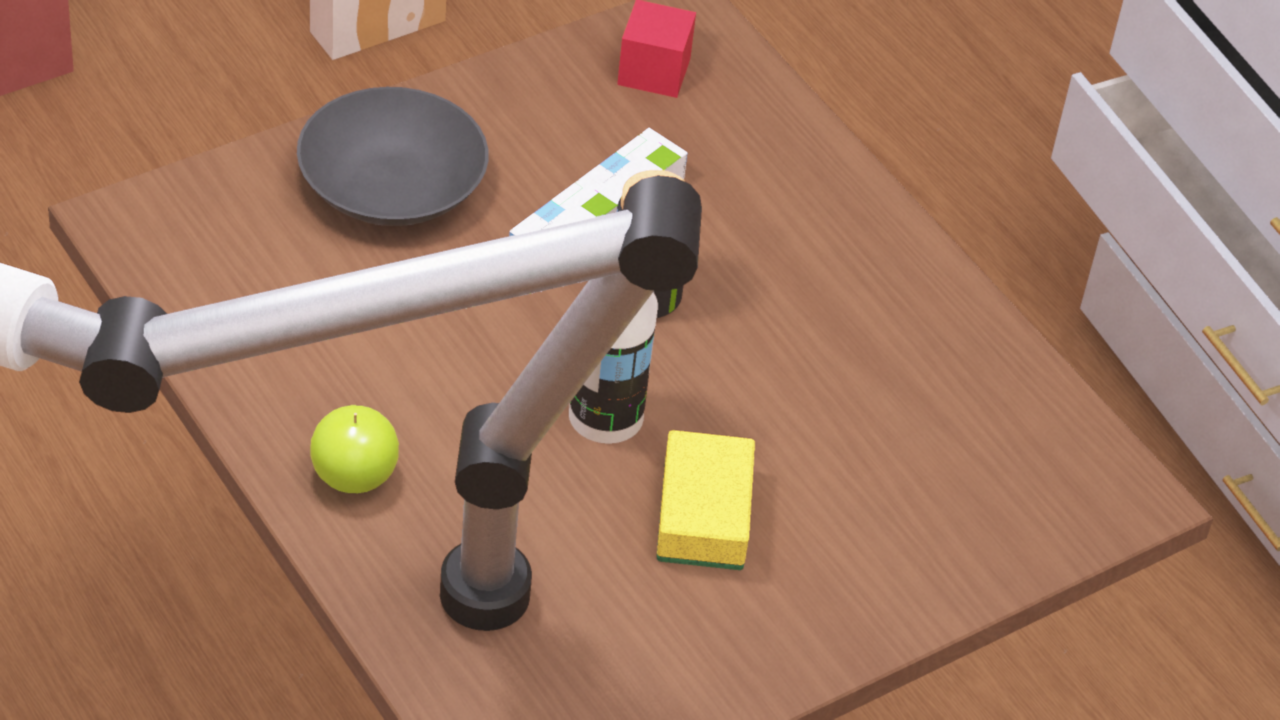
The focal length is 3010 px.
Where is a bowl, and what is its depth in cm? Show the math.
Location: (392, 155)
Edges: (297, 156), (487, 156)
Size in pixels = 487 - 297 = 190 px
Physical size ≈ 16.5 cm
Distance from the camera = focal length × physical size / size in pixels = 3010 × 16.5 / 190 = 261.4 cm
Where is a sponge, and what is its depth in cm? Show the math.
Location: (706, 500)
Edges: (662, 496), (750, 504)
Size in pixels = √((750 - 662)² + (504 - 496)²) = 88 px
Physical size ≈ 7.0 cm
Distance from the camera = focal length × physical size / size in pixels = 3010 × 7.0 / 88 = 239.4 cm
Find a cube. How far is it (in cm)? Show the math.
Location: (656, 48)
Edges: (622, 41), (690, 55)
Size in pixels = √((690 - 622)² + (55 - 41)²) = 69 px
Physical size ≈ 6.3 cm
Distance from the camera = focal length × physical size / size in pixels = 3010 × 6.3 / 69 = 274.8 cm
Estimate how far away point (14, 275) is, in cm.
204.2
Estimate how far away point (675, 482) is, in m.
2.395
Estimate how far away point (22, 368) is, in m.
2.054
